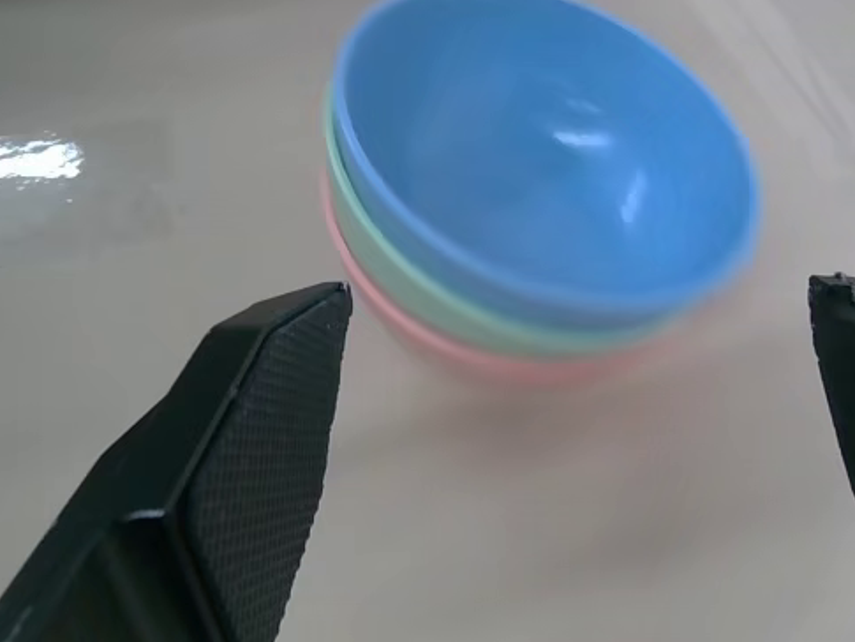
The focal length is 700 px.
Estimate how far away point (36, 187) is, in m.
0.247
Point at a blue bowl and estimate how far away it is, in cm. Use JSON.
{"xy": [533, 152], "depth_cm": 27.8}
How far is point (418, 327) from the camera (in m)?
0.208
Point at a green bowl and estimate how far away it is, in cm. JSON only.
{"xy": [408, 284], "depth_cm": 19.1}
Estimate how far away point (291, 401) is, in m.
0.078
